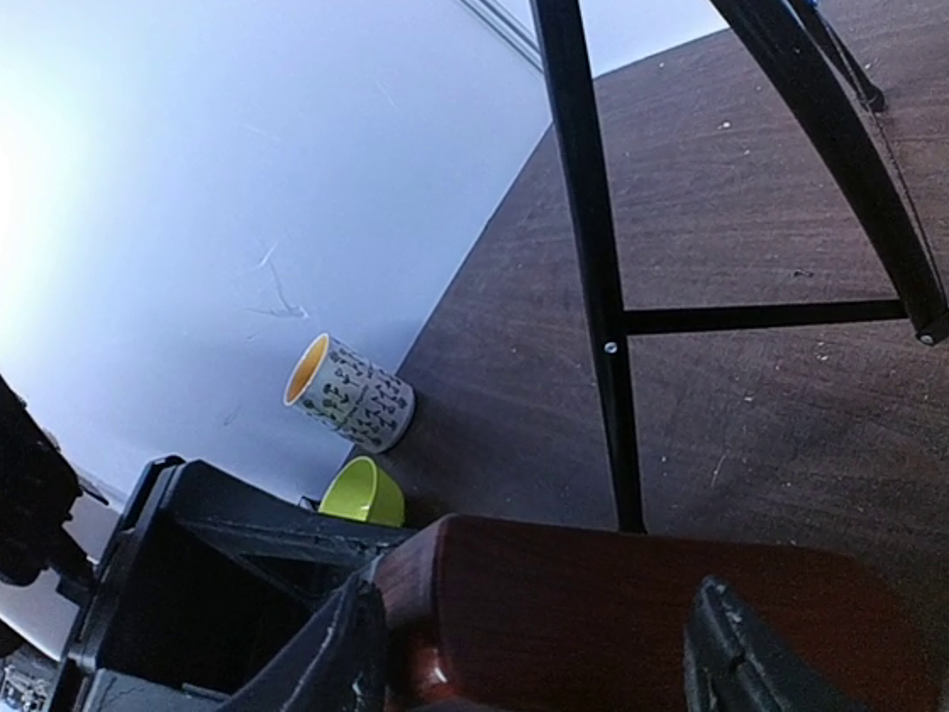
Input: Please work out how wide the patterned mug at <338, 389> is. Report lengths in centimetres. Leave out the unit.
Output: 8.0
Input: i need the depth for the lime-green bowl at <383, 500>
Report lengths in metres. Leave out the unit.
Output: 0.461
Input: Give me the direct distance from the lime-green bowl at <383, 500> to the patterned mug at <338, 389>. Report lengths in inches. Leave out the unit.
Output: 5.4
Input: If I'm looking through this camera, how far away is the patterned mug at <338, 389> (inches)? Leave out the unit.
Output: 21.6
